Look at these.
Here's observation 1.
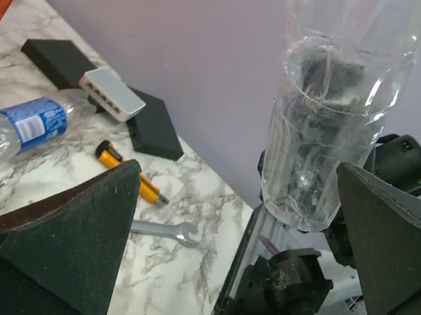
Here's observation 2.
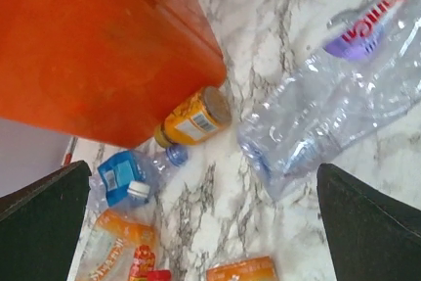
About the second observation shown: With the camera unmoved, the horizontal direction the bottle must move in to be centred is left.
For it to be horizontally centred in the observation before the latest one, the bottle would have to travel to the right.
